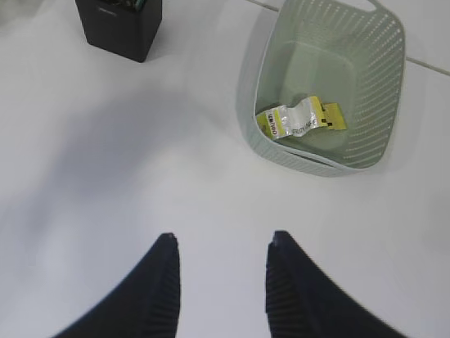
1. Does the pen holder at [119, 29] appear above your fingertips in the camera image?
Yes.
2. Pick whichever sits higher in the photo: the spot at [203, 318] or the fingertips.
The fingertips are higher in the photo.
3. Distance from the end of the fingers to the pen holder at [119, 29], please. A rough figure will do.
39 cm in a straight line.
